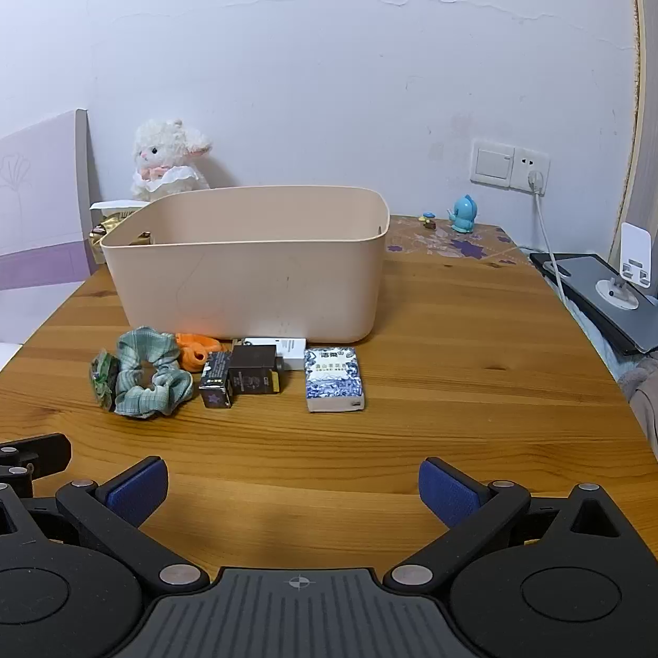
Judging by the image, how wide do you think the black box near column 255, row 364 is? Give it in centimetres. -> 4.4
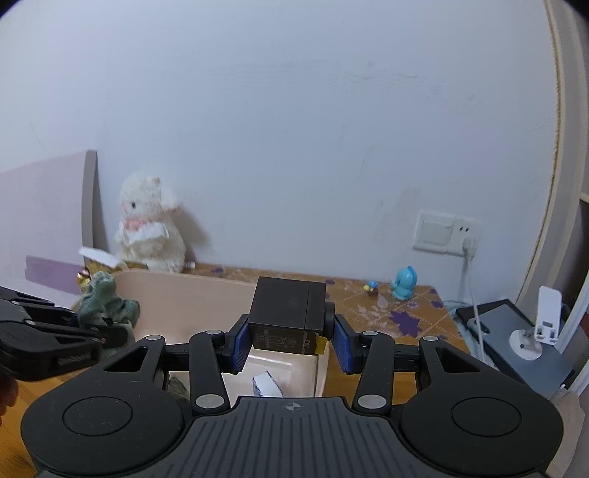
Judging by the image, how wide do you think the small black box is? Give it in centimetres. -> 3.5
